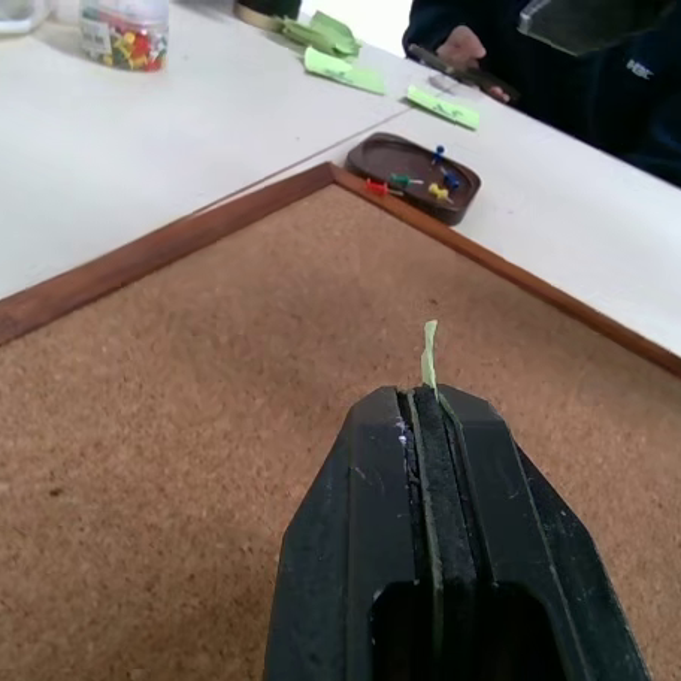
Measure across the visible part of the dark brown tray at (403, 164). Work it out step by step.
Actual size ≈ 9.3 cm
Edge pixels: (359, 142), (472, 200)
Size in pixels = √((472 - 359)² + (200 - 142)²) = 127 px
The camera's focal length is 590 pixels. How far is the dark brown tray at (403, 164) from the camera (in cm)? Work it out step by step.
Depth = focal length · actual size / size in pixels = 590 · 9.3 / 127 = 43.2 cm
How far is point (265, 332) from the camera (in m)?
0.239
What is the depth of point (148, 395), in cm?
19.7
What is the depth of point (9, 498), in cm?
15.6
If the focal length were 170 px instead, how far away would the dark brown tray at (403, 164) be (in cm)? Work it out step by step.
Depth = focal length · actual size / size in pixels = 170 · 9.3 / 127 = 12.4 cm
